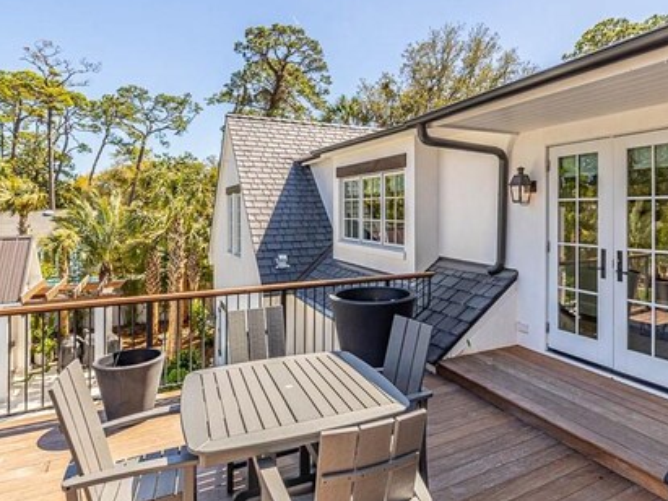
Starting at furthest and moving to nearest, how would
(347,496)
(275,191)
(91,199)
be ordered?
(91,199)
(275,191)
(347,496)

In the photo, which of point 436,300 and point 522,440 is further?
point 436,300

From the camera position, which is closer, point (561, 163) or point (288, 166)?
point (561, 163)

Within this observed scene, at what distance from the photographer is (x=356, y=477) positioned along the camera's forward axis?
1577mm

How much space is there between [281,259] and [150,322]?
488cm

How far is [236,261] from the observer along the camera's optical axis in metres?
10.6

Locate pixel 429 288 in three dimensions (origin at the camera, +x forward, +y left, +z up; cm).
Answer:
(569, -127, -49)

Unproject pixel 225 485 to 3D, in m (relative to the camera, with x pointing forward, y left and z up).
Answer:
(2.93, 0.65, -1.45)

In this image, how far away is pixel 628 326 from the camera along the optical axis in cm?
382

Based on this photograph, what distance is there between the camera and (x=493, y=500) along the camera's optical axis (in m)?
2.60

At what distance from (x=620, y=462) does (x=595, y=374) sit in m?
1.47

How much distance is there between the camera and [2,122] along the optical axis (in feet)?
83.1

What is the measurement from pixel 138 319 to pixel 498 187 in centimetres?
1511

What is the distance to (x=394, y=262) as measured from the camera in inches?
271

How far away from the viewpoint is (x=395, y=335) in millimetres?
2957

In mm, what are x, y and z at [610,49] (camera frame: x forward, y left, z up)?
(2484, -1704, 1236)

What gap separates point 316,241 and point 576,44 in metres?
14.2

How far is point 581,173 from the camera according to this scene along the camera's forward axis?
4.21 metres

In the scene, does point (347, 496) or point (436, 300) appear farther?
point (436, 300)

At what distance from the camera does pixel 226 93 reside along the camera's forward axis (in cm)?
2240

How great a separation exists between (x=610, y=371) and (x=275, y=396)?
3.34m

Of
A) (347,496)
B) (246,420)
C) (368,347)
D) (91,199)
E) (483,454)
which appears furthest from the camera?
(91,199)

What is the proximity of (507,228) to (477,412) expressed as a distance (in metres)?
2.30
